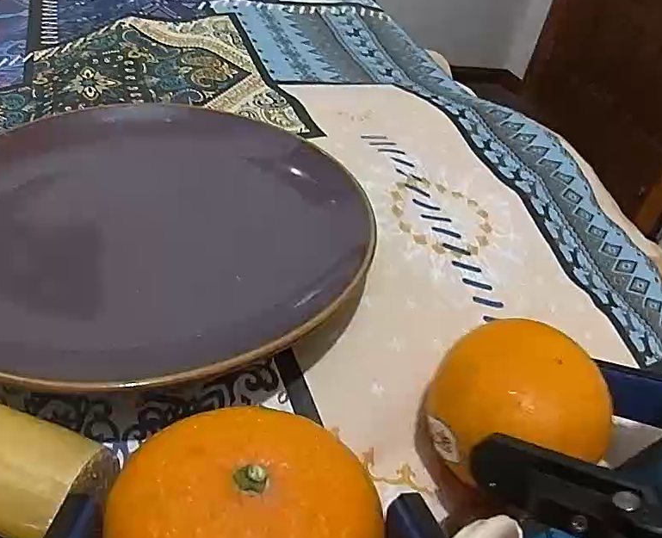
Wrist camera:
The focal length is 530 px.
how far the spot at column 19, row 42 from the spot at column 295, row 495
A) 238 mm B) 413 mm
Answer: B)
how far away is the spot at column 597, row 235 from the spot at column 631, row 234
A) 70 mm B) 48 mm
Answer: B)
Please report the distance between the lens and the spot at column 574, row 427.
A) 20 mm B) 73 mm C) 140 mm D) 38 mm
Answer: C)
What's the camera-distance offset of the spot at column 19, row 42 beyond the spot at column 295, row 495?
A) 966 mm B) 246 mm C) 487 mm
Answer: B)
How much is the distance from the spot at column 273, row 115 to the spot at column 574, row 427?
A) 237 mm B) 470 mm C) 334 mm D) 661 mm
Answer: A)
With the spot at column 260, row 473 as zero, what's the depth of the spot at column 631, row 234?
A) 224 mm B) 151 mm
Answer: A)
